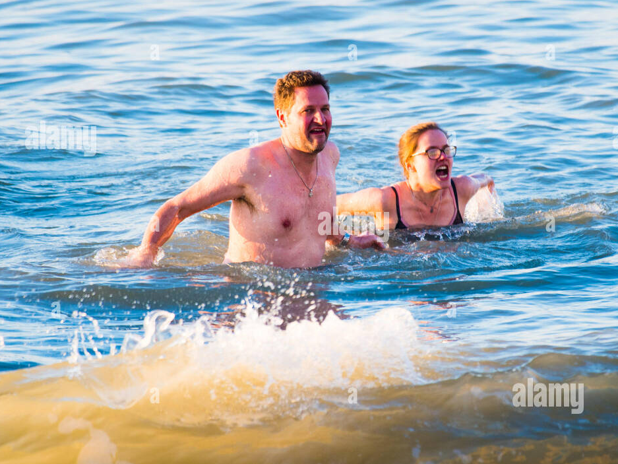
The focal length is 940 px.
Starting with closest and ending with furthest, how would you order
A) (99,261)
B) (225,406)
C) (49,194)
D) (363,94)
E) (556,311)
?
(225,406)
(556,311)
(99,261)
(49,194)
(363,94)

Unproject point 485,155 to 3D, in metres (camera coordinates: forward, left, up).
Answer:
(10.36, -1.96, 0.85)

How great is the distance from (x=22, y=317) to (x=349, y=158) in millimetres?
5228

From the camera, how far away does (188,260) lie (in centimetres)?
713

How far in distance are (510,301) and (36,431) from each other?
10.0ft

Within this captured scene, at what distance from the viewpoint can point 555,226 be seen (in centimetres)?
795

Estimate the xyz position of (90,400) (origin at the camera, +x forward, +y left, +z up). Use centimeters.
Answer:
(474, 109, -85)

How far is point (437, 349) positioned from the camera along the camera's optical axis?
515 centimetres

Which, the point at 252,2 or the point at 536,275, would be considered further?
the point at 252,2

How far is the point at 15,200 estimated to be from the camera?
907 centimetres

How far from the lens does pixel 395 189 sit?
7966 millimetres

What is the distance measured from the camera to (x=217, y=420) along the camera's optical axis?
4.58 m

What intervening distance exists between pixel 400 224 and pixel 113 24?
32.8 ft

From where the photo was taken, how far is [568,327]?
5491 mm

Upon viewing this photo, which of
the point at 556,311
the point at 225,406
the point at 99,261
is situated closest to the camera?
the point at 225,406

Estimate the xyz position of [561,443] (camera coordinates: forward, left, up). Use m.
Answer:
(4.30, -1.18, -0.98)

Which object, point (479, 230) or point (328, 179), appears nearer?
point (328, 179)

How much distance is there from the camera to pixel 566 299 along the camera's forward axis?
6.11 meters

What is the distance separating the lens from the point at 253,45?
49.7 ft

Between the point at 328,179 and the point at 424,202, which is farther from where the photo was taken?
the point at 424,202

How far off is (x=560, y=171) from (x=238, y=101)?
480 cm

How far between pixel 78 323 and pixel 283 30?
35.0ft

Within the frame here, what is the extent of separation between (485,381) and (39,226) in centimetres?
490
